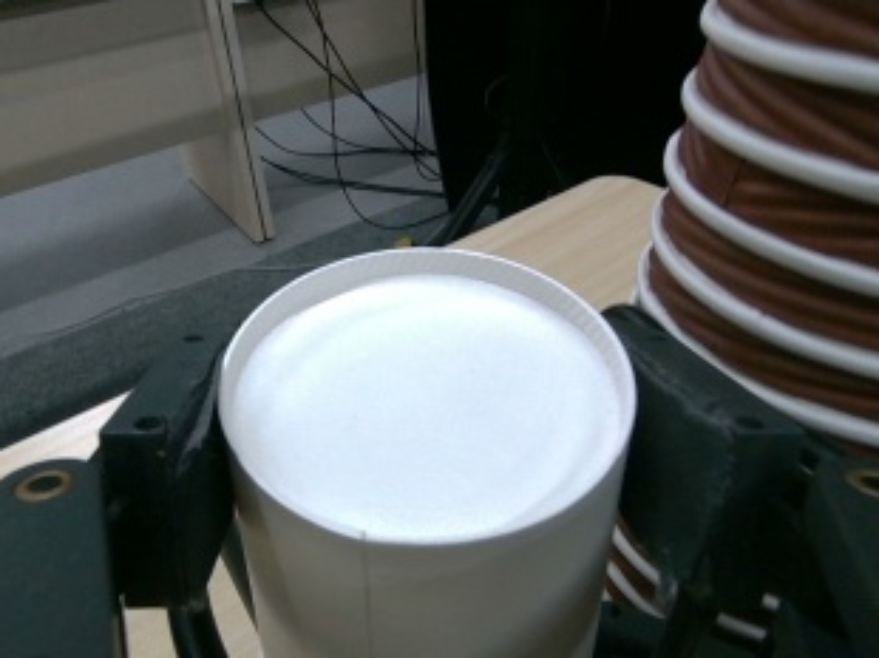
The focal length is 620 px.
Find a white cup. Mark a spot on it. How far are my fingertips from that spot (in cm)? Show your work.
Where the fingertips would meet: at (420, 359), depth ≈ 11.4 cm
White cup: at (429, 389), depth ≈ 8.4 cm
Forward = object depth - fingertip depth = 8.4 - 11.4 = -3.0 cm
Right of the fingertips ≈ -0.1 cm
Down from the fingertips ≈ 0.2 cm
Total distance = sqrt(forward^2 + right^2 + down^2) = sqrt((-3.0)^2 + (-0.1)^2 + 0.2^2) = 3.0 cm
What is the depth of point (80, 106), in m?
1.25
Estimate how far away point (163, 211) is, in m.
1.83
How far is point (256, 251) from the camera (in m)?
1.62
